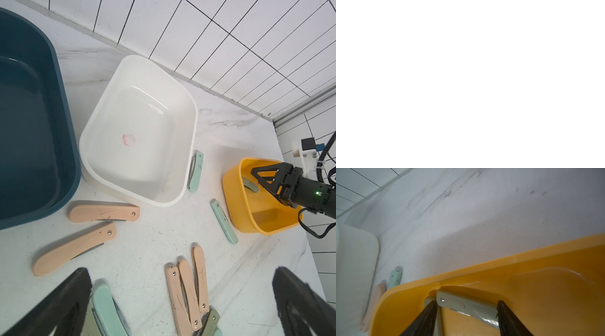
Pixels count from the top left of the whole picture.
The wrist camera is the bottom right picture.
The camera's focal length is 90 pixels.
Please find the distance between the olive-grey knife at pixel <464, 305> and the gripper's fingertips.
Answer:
1.2 cm.
